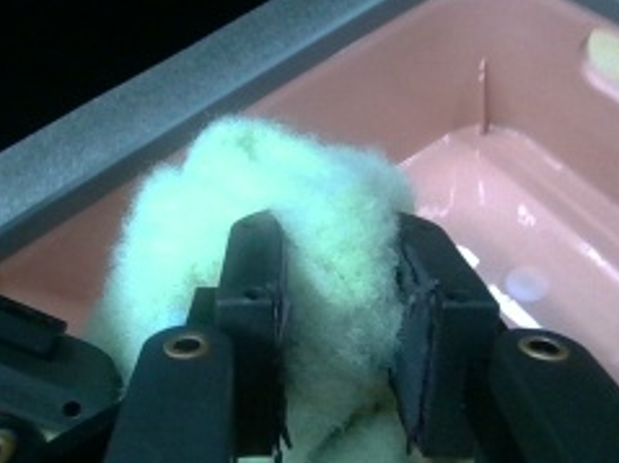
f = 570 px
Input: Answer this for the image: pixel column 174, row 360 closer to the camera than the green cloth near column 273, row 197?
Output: Yep.
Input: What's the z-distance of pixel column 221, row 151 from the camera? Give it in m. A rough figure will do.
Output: 0.10 metres.
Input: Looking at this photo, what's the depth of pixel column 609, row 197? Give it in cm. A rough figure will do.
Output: 24 centimetres.
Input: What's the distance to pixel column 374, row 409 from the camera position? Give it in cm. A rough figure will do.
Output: 9 centimetres.
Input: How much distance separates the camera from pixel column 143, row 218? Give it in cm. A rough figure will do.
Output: 10 centimetres.
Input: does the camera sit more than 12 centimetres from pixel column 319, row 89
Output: Yep.
